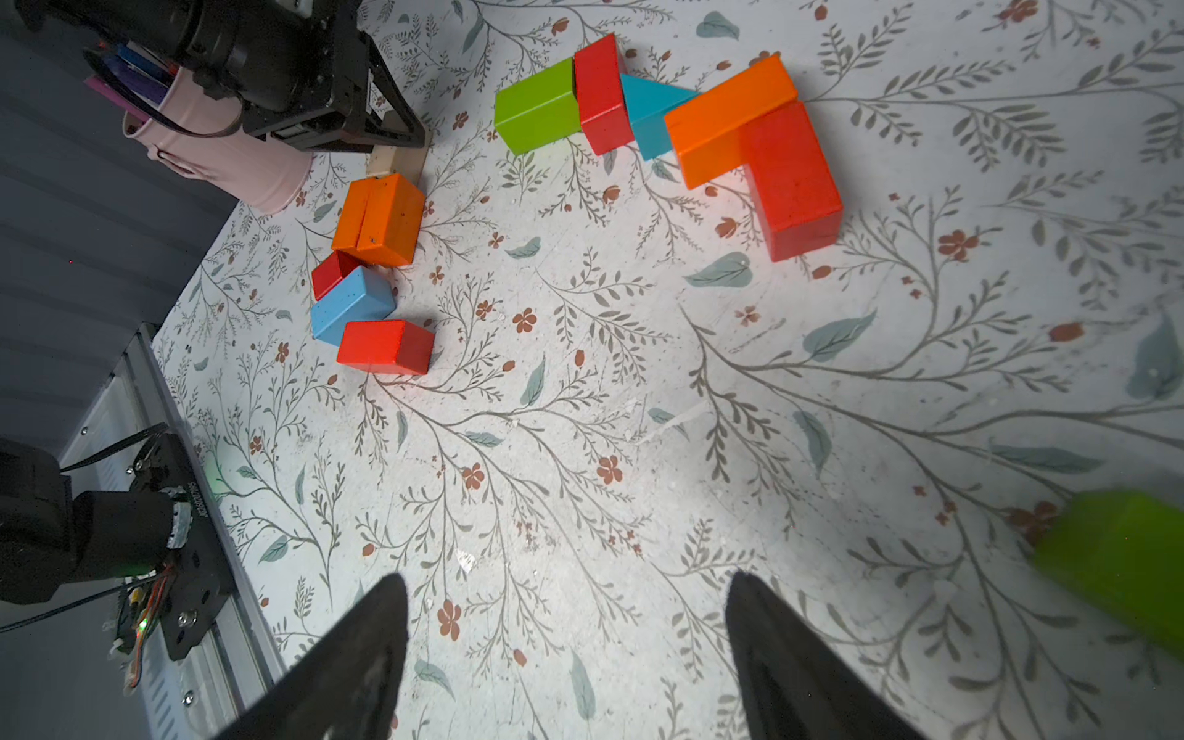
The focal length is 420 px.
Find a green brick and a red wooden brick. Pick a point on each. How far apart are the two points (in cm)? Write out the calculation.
Green brick: at (536, 109), depth ≈ 27.4 cm
Red wooden brick: at (380, 345), depth ≈ 27.6 cm
Offset in the image plane ≈ 17.9 cm
Depth offset = 27.6 - 27.4 = 0.2 cm
Distance = sqrt(offset in the image plane^2 + depth offset^2) = sqrt(17.9^2 + 0.2^2) = 17.9 cm
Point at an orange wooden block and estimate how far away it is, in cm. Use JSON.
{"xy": [705, 124], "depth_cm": 21.5}
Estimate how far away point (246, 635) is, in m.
0.300
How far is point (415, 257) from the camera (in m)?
0.330
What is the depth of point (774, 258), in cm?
20.6
